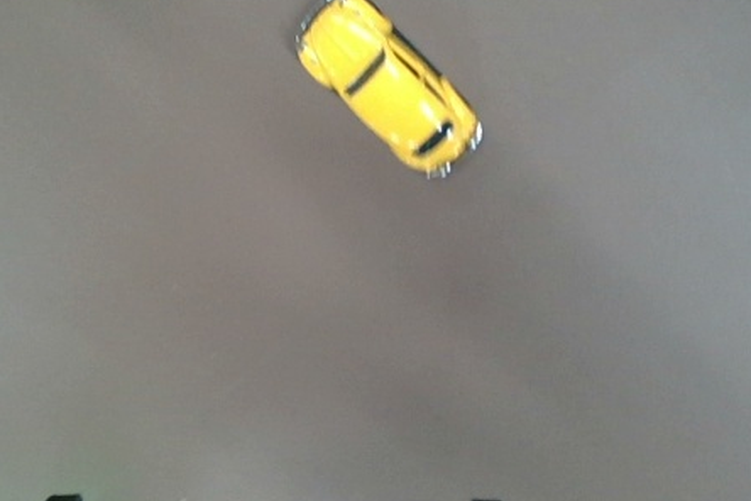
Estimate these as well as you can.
How wide does the car measure? [mm]
Around 46 millimeters across.
How long does the car measure from end to end? [mm]
Around 112 millimeters, longest side.
Along the viewing direction, how far away is the car? [mm]
330 millimeters, roughly.
